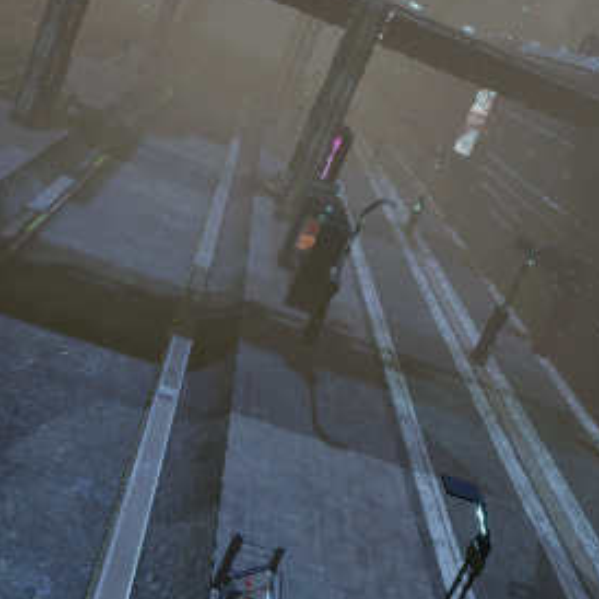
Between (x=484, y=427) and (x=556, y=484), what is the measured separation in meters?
2.74

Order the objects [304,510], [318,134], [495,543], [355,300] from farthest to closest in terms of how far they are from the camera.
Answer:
[318,134] → [355,300] → [495,543] → [304,510]

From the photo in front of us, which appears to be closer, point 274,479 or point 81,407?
point 274,479

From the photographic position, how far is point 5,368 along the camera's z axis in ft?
64.3

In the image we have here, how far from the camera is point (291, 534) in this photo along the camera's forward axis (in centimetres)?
1686

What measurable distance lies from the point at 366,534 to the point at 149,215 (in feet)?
63.8

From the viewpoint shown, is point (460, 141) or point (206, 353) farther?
point (460, 141)

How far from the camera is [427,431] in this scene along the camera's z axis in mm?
23033

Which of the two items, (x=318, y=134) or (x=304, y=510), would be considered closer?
(x=304, y=510)

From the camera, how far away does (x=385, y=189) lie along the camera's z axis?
52225mm

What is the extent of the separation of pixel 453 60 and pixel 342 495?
71.1 feet

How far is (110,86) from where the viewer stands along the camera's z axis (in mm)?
47334

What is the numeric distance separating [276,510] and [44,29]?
972 inches

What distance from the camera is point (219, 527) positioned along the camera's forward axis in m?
16.2

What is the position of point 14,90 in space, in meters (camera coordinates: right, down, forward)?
(-15.74, -11.67, 37.70)

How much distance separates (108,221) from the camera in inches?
1189

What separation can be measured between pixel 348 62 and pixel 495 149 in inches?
713

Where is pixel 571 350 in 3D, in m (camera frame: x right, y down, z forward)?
(12.06, 1.98, 31.65)

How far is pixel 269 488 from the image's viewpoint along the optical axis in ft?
58.6

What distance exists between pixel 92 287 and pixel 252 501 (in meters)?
11.0

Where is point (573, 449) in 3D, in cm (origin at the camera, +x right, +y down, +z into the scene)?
(970, 495, 2599)

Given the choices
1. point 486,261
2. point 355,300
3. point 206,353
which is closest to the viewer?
point 206,353

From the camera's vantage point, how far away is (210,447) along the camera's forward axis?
19.1 m
